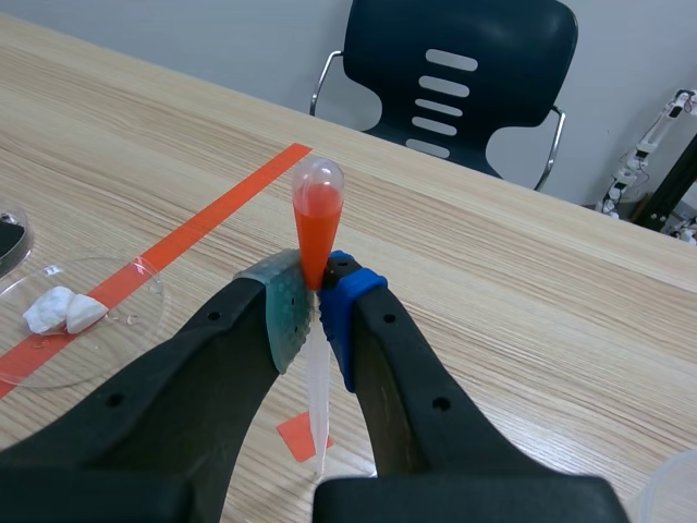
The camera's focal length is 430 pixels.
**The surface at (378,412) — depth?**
Its depth is about 83mm.

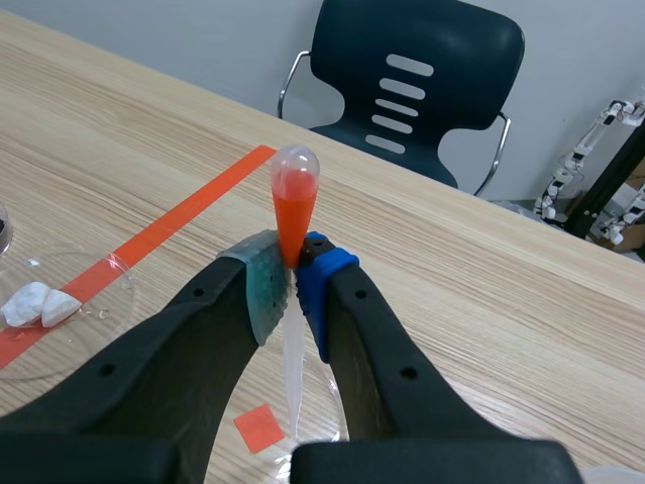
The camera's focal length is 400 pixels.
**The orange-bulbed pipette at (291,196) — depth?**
Its depth is about 84mm.

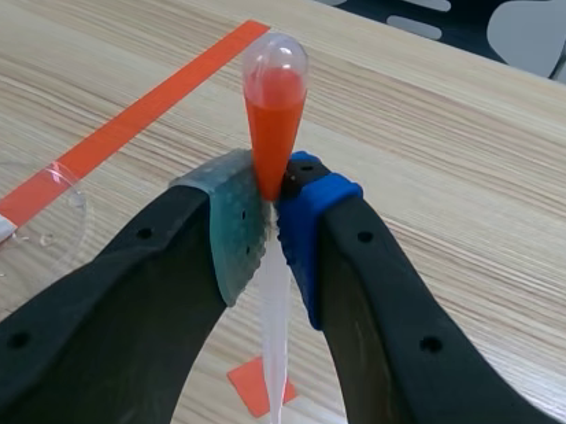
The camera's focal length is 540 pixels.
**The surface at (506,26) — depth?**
Its depth is about 1239mm.

